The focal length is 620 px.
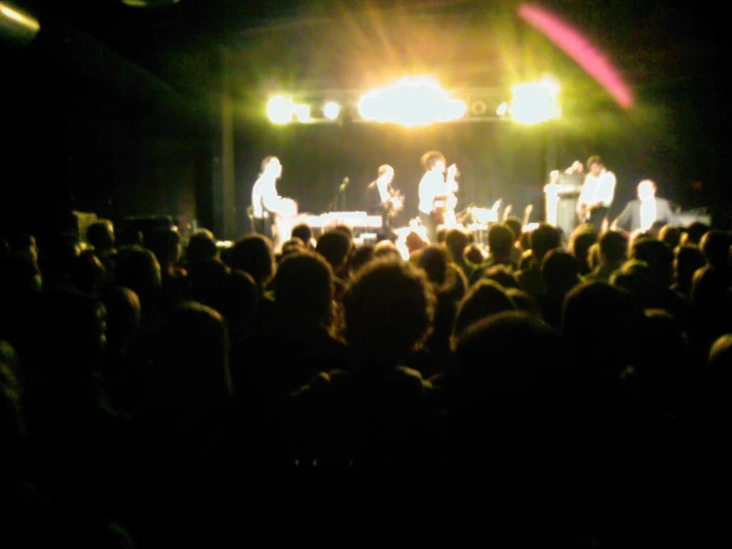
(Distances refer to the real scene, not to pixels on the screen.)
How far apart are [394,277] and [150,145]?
10057 millimetres

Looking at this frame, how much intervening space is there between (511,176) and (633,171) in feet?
9.51

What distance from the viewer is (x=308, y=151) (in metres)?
16.4

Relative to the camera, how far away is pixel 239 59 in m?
12.3

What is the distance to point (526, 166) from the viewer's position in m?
15.6

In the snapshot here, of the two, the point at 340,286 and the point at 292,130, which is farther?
the point at 292,130

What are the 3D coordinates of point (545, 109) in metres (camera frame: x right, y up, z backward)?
(3.49, 3.21, -12.12)

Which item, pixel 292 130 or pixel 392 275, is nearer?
pixel 392 275

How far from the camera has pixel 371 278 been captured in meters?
1.78

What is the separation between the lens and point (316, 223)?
12438 millimetres

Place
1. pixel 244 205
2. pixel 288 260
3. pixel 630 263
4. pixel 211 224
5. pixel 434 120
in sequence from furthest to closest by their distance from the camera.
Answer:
pixel 244 205 → pixel 434 120 → pixel 211 224 → pixel 630 263 → pixel 288 260

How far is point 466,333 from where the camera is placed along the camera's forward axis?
45.6 inches

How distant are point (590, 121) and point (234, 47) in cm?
796

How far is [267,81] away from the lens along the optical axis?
44.4 ft

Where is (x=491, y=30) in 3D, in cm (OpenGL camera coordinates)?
(229, 445, -1136)

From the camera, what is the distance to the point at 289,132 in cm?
1590

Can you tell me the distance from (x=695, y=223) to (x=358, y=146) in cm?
1187

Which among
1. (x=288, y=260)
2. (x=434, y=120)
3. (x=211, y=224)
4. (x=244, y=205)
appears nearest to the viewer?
(x=288, y=260)

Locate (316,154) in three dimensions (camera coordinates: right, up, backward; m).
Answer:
(-1.30, 3.16, -16.38)

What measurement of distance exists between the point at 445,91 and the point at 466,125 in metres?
3.52

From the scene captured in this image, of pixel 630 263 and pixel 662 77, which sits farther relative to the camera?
pixel 662 77

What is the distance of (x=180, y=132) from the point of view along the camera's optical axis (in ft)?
37.9

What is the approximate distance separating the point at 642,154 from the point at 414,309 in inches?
529
